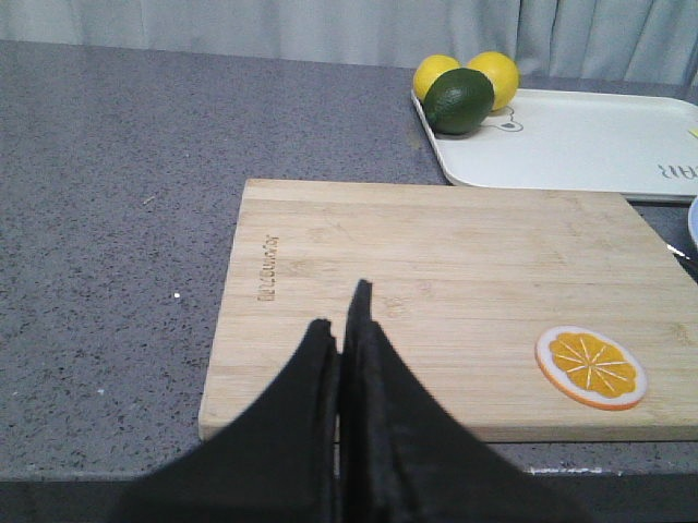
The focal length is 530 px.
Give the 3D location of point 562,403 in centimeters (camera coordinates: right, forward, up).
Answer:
(11.1, 28.0, -8.7)

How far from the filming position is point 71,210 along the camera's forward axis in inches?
16.53

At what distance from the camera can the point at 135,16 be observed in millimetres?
735

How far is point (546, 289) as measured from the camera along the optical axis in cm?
35.8

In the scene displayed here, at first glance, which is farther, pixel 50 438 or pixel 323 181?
pixel 323 181

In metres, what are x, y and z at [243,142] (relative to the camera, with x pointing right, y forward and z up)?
(-0.108, 0.544, 0.097)

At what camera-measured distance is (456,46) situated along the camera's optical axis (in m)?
0.783

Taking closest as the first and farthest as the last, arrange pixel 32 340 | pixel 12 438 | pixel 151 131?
pixel 12 438 < pixel 32 340 < pixel 151 131

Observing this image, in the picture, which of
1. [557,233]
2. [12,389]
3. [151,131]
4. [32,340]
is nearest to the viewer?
[12,389]

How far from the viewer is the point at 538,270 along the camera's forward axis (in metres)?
0.375

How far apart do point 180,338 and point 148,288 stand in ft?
0.177

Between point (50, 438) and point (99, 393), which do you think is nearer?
point (50, 438)

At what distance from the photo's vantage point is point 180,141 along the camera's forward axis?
1.757 ft

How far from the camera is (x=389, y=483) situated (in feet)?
0.217

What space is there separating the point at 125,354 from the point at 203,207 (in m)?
0.162

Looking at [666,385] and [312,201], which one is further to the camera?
[312,201]

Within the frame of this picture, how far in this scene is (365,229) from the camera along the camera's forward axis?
40.0 cm

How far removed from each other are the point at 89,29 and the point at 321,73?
0.323m

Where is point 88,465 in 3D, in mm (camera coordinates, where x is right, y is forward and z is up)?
(-121, 250, -106)

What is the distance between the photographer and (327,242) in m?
0.382

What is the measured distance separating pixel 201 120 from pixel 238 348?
1.176ft

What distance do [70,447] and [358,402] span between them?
0.719ft

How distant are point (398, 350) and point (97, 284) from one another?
20.1 centimetres
